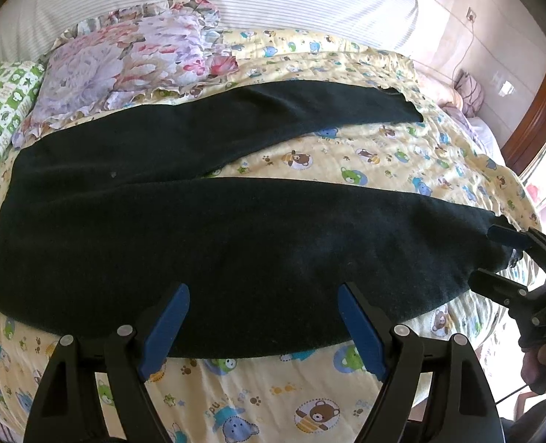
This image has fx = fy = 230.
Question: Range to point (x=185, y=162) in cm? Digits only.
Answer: 21.0

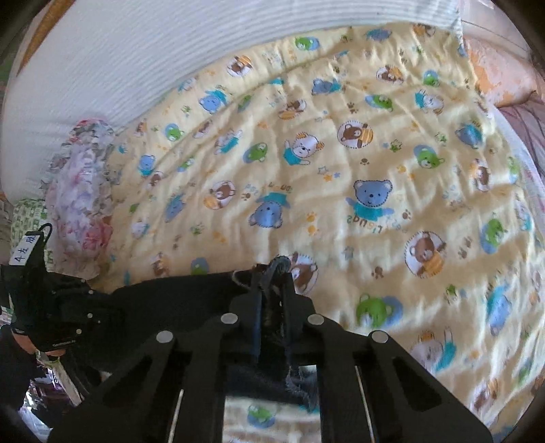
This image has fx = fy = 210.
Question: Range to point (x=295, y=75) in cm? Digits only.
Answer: 19.4

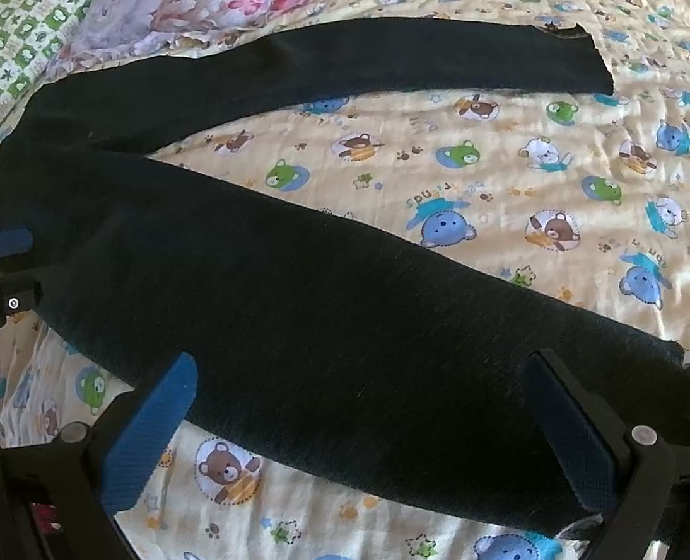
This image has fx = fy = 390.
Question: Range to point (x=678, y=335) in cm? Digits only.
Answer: 13.6

